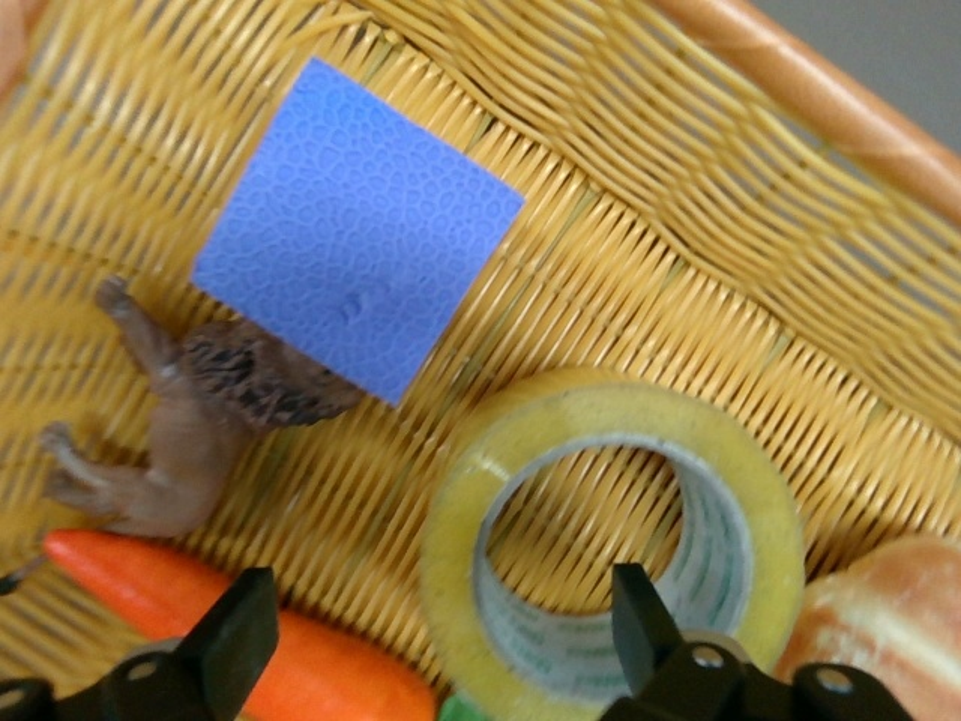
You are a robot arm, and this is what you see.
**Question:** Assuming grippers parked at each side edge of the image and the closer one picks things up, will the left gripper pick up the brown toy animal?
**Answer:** yes

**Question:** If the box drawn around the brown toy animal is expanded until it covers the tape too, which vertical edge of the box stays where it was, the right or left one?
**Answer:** left

